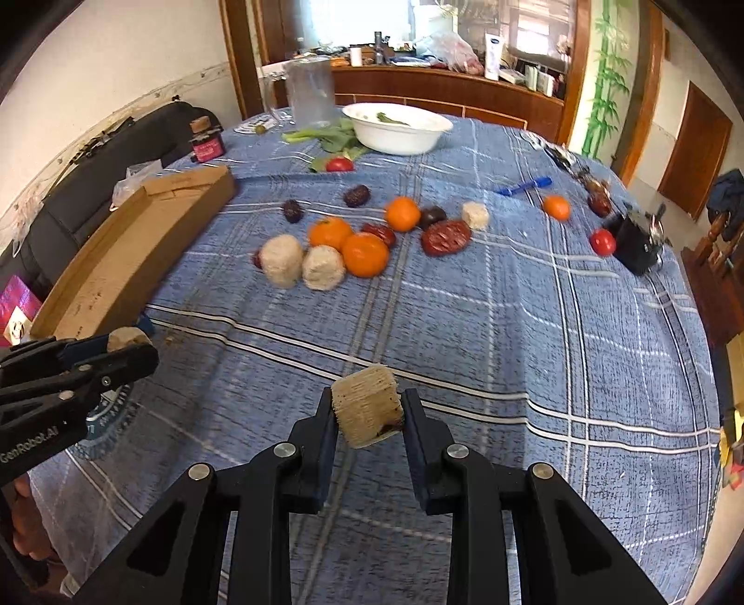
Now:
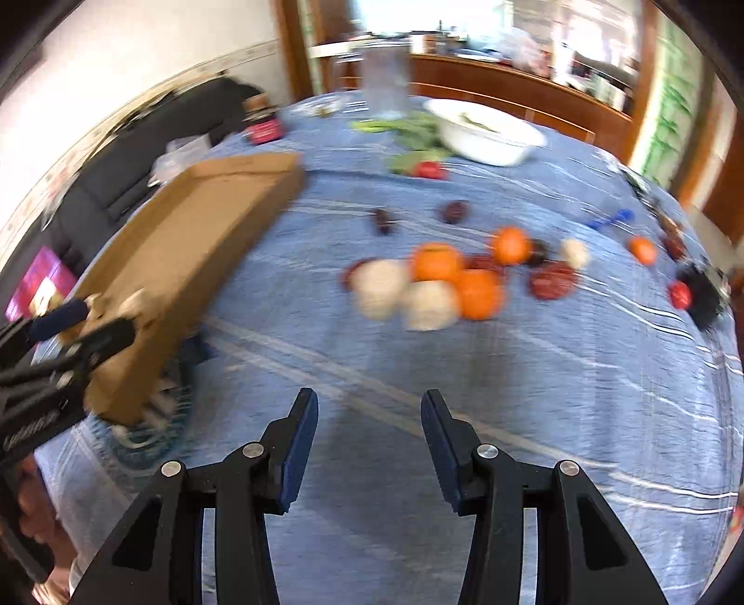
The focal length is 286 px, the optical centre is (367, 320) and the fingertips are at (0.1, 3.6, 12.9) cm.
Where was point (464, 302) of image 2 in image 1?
[349, 261]
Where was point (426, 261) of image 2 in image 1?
[318, 232]
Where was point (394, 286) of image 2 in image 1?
[288, 254]
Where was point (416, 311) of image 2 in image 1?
[309, 273]
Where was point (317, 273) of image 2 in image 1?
[237, 258]
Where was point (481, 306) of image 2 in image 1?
[367, 263]
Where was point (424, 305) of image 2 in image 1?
[313, 266]
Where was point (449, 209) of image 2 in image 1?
[351, 192]
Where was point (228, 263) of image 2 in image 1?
[170, 262]
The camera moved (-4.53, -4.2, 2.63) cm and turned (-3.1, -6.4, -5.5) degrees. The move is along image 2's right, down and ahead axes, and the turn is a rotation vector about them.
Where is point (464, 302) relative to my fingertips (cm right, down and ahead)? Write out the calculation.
In image 1: (349, 261)
Lens distortion: small
Corrected for the turn = (349, 261) rotated by (3.1, 6.4, 5.5) degrees = (387, 245)
Shift in x = 387 - 464 = -77 px
Pixels from centre = 387 - 367 = 20 px
Depth = (focal length * move right - pixels from centre * move ahead) / shift = (286 * (-4.53) - 20 * 2.63) / (-77) = (-1295.58 - 52.6) / (-77) = -1348.18 / (-77) = 17.5 cm
Right of the camera: about 6.2 cm
Down from the camera: about -1.2 cm
From the fingertips = (right, down, depth) - fingertips = (6.2, -1.2, 17.5) - (0.1, 3.6, 12.9) = (6.1, -4.8, 4.6) cm
Between the fingers? no
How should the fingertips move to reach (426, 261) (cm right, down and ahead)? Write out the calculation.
In image 1: (318, 232)
Lens distortion: small
Corrected for the turn = (318, 232) rotated by (3.1, 6.4, 5.5) degrees = (359, 213)
Shift in x = 359 - 426 = -67 px
Pixels from centre = 359 - 367 = -8 px
Depth = (focal length * move right - pixels from centre * move ahead) / shift = (286 * (-4.53) - (-8) * 2.63) / (-67) = (-1295.58 - (-21.04)) / (-67) = -1274.54 / (-67) = 19.0 cm
Right of the camera: about 4.0 cm
Down from the camera: about -4.1 cm
From the fingertips = (right, down, depth) - fingertips = (4.0, -4.1, 19.0) - (0.1, 3.6, 12.9) = (3.9, -7.7, 6.1) cm
Between the fingers? no
